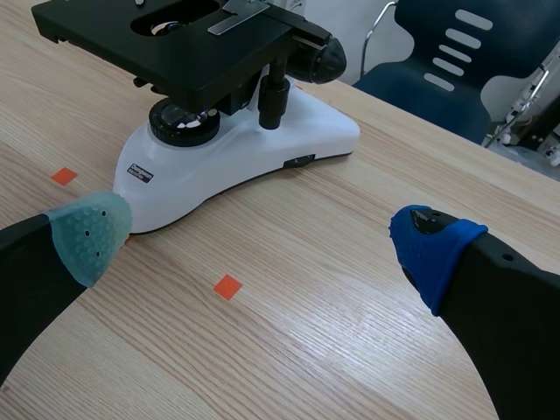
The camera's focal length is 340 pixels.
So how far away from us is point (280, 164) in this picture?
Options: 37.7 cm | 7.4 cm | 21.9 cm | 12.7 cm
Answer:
37.7 cm
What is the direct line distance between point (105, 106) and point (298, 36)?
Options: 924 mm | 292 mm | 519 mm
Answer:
292 mm
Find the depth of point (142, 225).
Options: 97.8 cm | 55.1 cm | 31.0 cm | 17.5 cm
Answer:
31.0 cm
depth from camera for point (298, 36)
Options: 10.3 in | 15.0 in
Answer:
10.3 in
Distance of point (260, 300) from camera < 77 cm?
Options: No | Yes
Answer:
Yes
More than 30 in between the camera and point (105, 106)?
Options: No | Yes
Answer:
No
